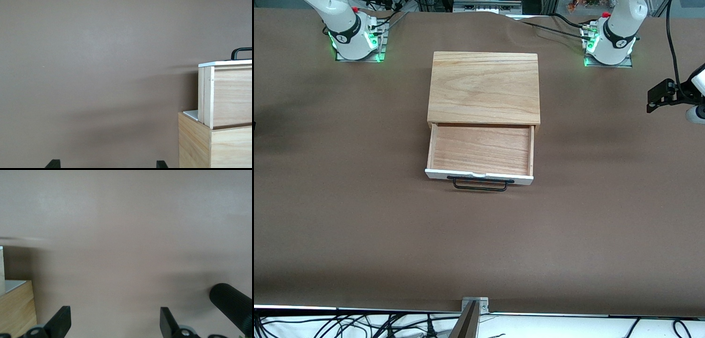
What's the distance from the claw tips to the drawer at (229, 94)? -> 43.0 cm
